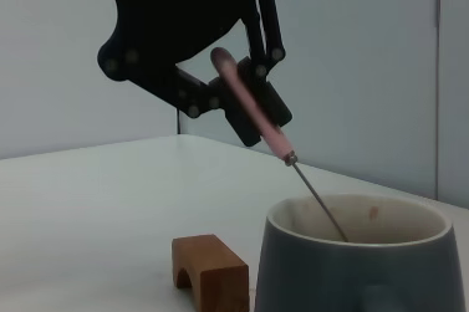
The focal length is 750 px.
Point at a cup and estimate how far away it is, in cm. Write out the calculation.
Pixel: (375, 300)
Edges: (258, 280), (460, 280)
Apparent size = 460 - 258 = 202 px
Physical size ≈ 8.5 cm
Depth = focal length · physical size / apparent size = 750 · 8.5 / 202 = 31.6 cm
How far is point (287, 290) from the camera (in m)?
0.314
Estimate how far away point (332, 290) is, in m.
0.300
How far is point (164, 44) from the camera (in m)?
0.353
